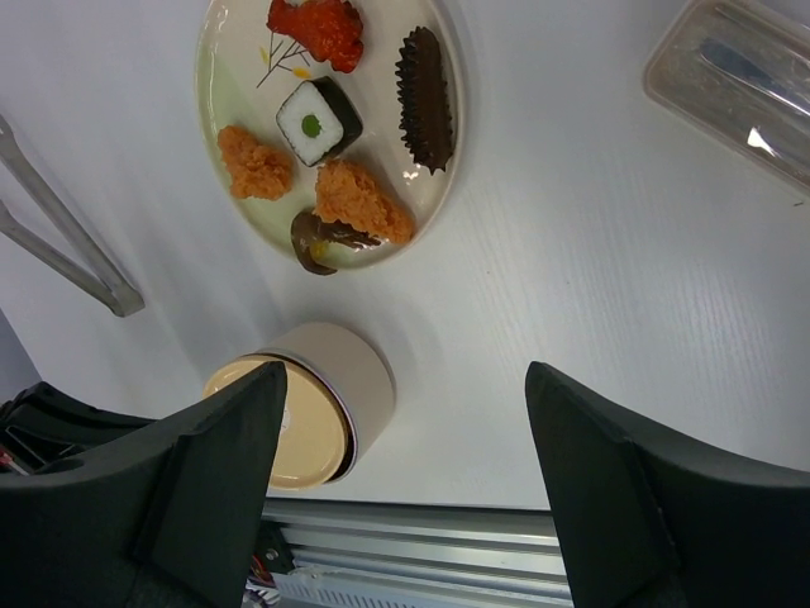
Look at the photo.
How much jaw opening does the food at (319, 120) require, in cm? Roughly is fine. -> 5 cm.
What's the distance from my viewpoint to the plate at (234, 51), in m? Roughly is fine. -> 0.34 m.
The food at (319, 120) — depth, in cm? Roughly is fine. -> 30 cm.
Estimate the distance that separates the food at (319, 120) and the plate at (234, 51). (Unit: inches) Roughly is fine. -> 4 in.
